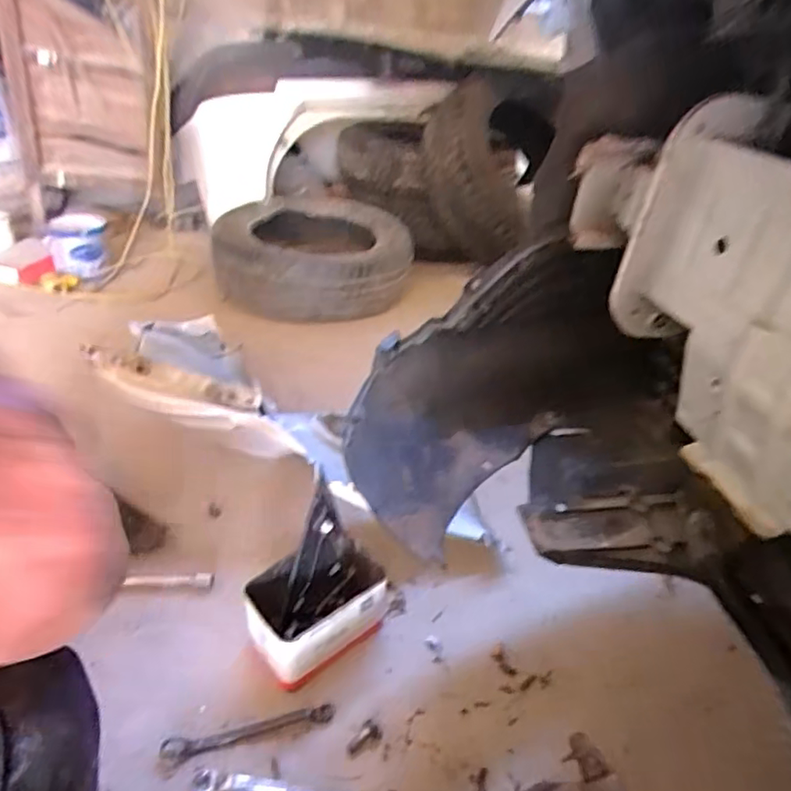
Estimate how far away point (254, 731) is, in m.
0.665
